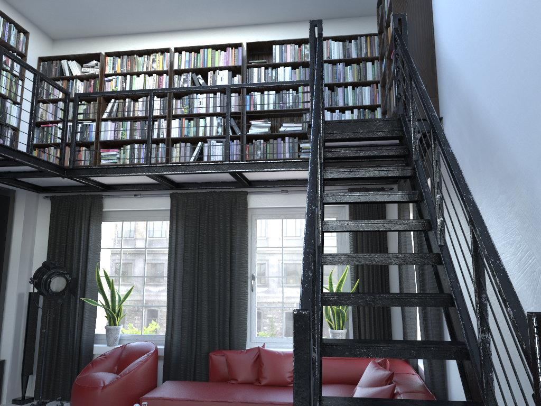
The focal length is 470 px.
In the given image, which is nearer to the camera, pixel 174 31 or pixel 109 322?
pixel 109 322

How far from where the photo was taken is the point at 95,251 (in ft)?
18.3

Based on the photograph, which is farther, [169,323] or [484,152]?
[169,323]

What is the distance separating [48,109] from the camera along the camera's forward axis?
5843mm

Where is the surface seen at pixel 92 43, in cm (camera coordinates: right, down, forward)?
(-237, -188, 623)

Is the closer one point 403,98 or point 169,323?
point 403,98

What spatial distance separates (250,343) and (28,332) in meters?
2.54

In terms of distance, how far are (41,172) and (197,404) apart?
2847mm

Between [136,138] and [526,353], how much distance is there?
508 centimetres

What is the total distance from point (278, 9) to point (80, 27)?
2.57m

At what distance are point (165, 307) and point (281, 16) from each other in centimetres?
379

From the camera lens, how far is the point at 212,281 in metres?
5.32

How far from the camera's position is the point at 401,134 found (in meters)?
3.18

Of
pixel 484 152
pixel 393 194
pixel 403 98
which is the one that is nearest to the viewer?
pixel 484 152

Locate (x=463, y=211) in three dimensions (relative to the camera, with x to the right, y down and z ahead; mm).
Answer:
(716, 102, 1736)

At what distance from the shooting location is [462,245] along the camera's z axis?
9.40 ft

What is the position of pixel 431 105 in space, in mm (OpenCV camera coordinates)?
(798, -387, 2316)

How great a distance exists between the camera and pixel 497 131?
7.17ft

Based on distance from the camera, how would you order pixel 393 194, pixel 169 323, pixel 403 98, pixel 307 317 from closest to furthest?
1. pixel 307 317
2. pixel 393 194
3. pixel 403 98
4. pixel 169 323

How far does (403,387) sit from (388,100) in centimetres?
233

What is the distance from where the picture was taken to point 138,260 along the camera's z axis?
18.8 feet

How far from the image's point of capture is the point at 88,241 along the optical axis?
564 centimetres

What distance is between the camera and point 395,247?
17.0ft
